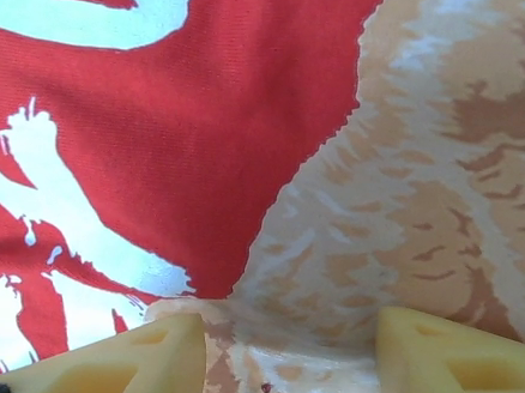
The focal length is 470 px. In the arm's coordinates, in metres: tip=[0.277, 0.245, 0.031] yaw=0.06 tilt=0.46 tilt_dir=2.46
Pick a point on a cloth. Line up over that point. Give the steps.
Cloth: at (278, 121)
Where the gripper would land: (289, 332)
Gap right in the picture ≈ -0.001 m
Gap up in the picture ≈ 0.042 m
Picture right, in the arm's axes = (cos(yaw), sin(yaw)) = (cos(0.06), sin(0.06)) = (0.998, 0.060)
Picture up, in the arm's axes = (-sin(yaw), cos(yaw)) = (-0.060, 0.998)
Move = gap right * picture right + gap up * picture up = -0.001 * (0.998, 0.060) + 0.042 * (-0.060, 0.998) = (-0.004, 0.042) m
New position = tip + move = (0.277, 0.245) + (-0.004, 0.042) = (0.273, 0.287) m
Distance to move = sqrt((-0.004)^2 + 0.042^2) = 0.042 m
Lined up already (within 0.02 m)? 0.042 >= 0.02, so no
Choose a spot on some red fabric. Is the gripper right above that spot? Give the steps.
Red fabric: at (185, 130)
Where the gripper would land: (289, 332)
Gap right in the picture ≈ -0.018 m
Gap up in the picture ≈ 0.041 m
Picture right, in the arm's axes = (cos(yaw), sin(yaw)) = (cos(0.06), sin(0.06)) = (0.998, 0.060)
Picture up, in the arm's axes = (-sin(yaw), cos(yaw)) = (-0.060, 0.998)
Move = gap right * picture right + gap up * picture up = -0.018 * (0.998, 0.060) + 0.041 * (-0.060, 0.998) = (-0.020, 0.040) m
New position = tip + move = (0.277, 0.245) + (-0.020, 0.040) = (0.257, 0.285) m
Distance to move = sqrt((-0.020)^2 + 0.040^2) = 0.045 m
Lined up (within 0.02 m)? 0.045 >= 0.02, so no
